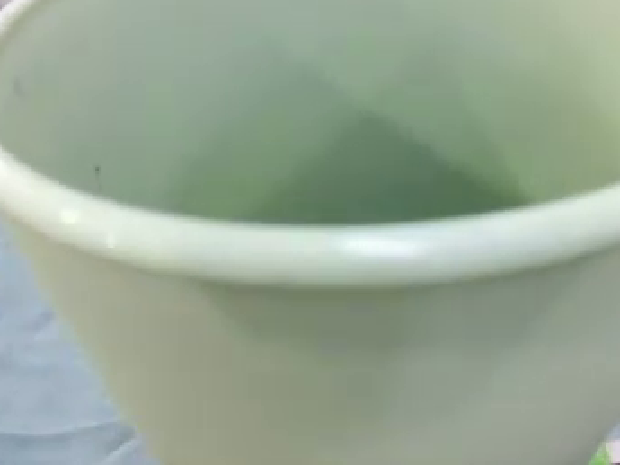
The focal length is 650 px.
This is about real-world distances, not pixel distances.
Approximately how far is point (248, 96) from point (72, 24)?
36 millimetres

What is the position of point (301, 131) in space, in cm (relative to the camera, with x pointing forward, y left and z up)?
(11.6, 0.2, 1.8)

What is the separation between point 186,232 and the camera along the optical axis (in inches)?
1.89

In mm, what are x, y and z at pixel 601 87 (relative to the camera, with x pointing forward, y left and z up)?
(90, -44, 22)

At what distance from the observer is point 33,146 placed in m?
0.075

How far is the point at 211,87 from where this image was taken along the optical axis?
106 mm

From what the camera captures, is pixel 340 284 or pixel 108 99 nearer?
pixel 340 284

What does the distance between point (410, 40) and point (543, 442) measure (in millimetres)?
71

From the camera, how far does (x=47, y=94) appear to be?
0.079m

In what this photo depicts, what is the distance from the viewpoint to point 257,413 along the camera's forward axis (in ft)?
0.189

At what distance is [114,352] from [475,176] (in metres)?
0.077

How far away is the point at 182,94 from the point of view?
0.102 m

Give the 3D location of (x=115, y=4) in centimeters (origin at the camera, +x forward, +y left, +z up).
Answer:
(8.8, 2.9, 3.3)

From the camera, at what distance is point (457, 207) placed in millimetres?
119

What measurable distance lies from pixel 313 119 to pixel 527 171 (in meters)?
0.039

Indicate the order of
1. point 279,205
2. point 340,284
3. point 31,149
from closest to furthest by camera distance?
point 340,284 < point 31,149 < point 279,205

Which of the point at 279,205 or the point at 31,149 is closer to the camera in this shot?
the point at 31,149

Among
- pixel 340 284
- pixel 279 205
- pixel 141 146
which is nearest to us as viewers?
pixel 340 284

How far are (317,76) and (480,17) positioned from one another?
0.099 ft

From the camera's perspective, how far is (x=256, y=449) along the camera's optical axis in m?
0.063

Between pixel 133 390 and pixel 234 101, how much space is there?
0.059 meters

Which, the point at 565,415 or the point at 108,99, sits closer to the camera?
the point at 565,415

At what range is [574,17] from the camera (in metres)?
0.090
